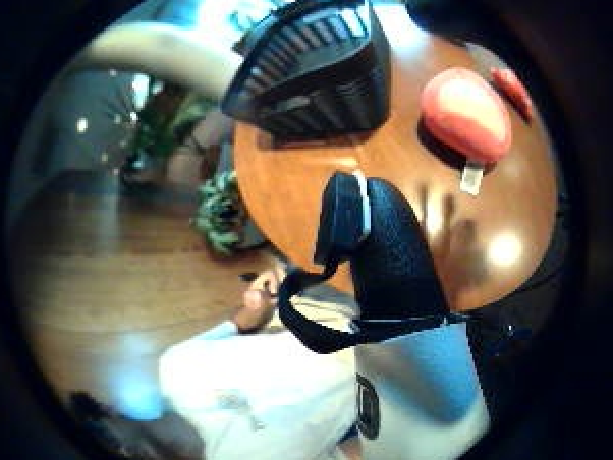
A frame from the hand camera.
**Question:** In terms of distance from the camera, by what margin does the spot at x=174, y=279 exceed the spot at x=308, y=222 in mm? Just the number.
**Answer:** 321

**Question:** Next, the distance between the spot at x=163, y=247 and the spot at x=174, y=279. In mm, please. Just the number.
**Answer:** 348

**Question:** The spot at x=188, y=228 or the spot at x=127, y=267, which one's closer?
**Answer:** spot at x=127, y=267

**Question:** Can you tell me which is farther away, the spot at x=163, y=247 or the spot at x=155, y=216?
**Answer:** spot at x=155, y=216

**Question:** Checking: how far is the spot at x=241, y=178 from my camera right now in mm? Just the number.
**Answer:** 411

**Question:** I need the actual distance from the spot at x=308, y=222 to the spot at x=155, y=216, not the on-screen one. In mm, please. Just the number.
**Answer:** 1600

